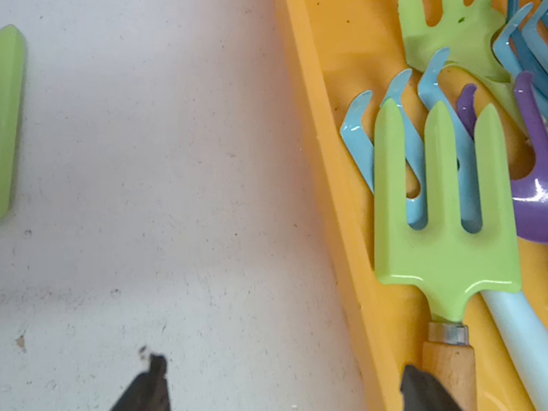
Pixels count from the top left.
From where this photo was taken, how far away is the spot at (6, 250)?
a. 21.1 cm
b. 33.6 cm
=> a
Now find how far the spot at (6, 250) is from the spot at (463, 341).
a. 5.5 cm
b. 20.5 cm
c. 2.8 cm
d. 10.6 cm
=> b
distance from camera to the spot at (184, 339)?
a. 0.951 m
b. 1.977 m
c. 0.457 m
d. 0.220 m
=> d
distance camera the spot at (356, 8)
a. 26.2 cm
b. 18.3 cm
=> a
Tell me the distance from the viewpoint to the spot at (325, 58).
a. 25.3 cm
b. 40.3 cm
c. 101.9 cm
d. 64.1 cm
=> a
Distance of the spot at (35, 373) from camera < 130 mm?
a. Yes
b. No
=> b
